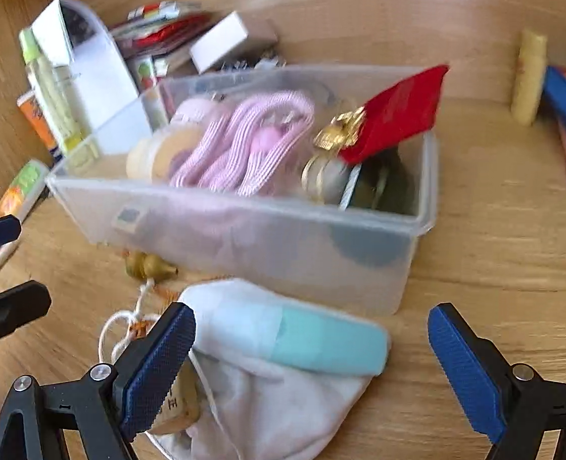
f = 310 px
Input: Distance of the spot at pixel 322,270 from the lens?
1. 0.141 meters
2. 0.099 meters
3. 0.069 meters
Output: 1.
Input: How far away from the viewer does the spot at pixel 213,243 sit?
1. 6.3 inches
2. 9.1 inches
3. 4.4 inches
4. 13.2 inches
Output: 1.
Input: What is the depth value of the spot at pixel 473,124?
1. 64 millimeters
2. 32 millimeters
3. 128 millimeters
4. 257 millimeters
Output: 4.
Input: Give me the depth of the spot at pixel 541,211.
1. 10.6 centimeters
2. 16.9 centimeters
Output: 2.
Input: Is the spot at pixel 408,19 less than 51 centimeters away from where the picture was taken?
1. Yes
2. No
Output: 1.
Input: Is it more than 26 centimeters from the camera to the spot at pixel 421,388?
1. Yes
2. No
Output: 2.
